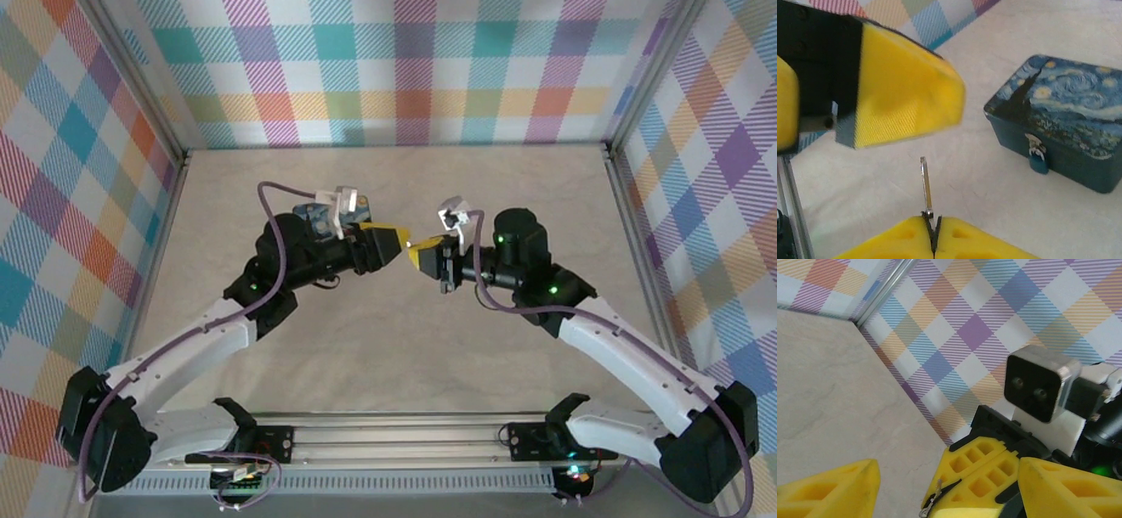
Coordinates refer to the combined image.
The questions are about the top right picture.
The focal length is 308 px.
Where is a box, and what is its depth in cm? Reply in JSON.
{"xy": [1089, 116], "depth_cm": 34.4}
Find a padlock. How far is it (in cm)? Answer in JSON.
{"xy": [1036, 159], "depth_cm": 39.2}
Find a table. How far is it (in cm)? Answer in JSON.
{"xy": [1058, 34], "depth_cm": 58.3}
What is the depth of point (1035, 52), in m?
0.58
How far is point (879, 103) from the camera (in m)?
0.13
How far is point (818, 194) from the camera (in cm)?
56.3
